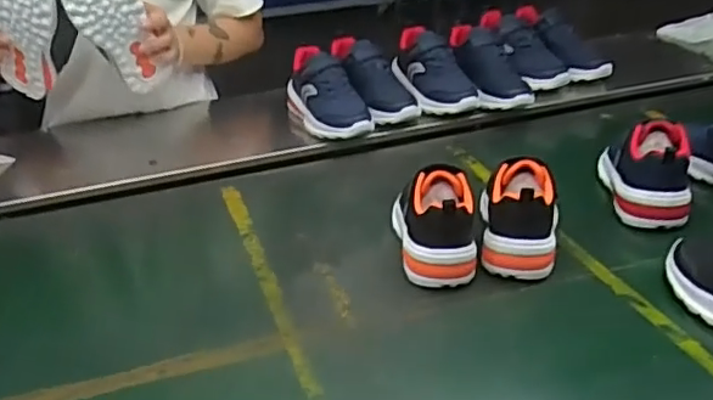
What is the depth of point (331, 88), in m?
1.014
